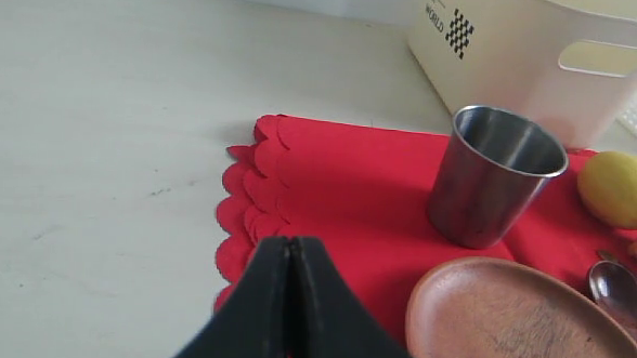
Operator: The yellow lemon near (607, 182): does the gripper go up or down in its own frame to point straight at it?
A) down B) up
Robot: A) down
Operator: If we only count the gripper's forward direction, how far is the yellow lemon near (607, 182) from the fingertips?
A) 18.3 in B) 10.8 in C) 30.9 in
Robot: B) 10.8 in
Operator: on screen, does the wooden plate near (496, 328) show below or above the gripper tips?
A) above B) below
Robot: B) below
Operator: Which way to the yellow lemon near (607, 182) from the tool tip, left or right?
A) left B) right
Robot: B) right
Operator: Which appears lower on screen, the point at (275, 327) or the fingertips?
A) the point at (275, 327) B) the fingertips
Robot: A) the point at (275, 327)
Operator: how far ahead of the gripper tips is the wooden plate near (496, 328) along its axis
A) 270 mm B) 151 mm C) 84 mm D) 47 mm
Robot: B) 151 mm
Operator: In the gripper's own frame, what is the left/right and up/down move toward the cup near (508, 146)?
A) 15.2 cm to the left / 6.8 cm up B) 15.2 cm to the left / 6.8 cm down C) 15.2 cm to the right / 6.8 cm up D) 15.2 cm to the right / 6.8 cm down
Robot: D) 15.2 cm to the right / 6.8 cm down
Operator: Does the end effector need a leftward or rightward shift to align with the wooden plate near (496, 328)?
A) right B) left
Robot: A) right
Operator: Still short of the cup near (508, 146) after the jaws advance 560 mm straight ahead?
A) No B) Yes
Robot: A) No
